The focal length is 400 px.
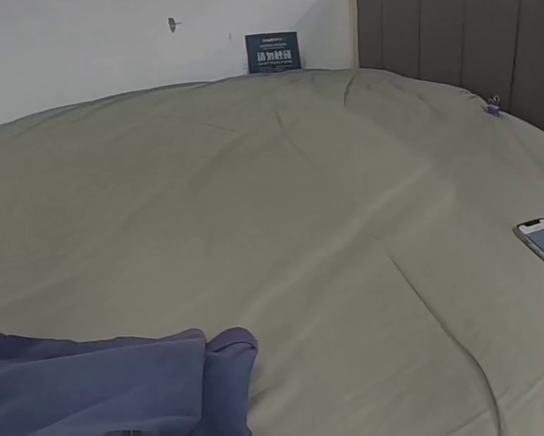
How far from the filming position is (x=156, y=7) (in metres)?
1.050

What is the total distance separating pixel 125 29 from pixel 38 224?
2.810 ft

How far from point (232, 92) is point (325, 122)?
333mm

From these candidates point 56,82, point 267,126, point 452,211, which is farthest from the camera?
point 56,82

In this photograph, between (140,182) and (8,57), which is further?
(8,57)

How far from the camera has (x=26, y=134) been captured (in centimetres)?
77.2

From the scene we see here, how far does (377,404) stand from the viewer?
24.5cm

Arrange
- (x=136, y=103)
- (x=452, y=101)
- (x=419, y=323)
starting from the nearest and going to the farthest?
1. (x=419, y=323)
2. (x=452, y=101)
3. (x=136, y=103)

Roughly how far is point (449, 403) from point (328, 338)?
0.102 meters

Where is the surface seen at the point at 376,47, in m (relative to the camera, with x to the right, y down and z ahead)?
(0.339, -0.501, 1.135)

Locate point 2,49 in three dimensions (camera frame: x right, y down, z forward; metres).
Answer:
(-0.736, -0.529, 0.912)

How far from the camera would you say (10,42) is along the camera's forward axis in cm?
91.5

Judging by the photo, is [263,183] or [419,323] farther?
[263,183]

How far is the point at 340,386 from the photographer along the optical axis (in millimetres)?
256

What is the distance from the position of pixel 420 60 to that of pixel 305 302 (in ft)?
2.887

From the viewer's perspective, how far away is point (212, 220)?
42.7cm

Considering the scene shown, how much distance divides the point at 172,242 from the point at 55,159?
0.360m

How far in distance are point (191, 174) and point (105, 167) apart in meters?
0.146

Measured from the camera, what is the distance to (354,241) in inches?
15.86

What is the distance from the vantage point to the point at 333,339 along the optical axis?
0.961 ft

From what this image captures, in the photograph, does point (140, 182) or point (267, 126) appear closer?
point (140, 182)

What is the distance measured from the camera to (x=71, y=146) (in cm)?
65.4

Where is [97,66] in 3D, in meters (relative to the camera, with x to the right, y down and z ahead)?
(-0.487, -0.469, 1.057)
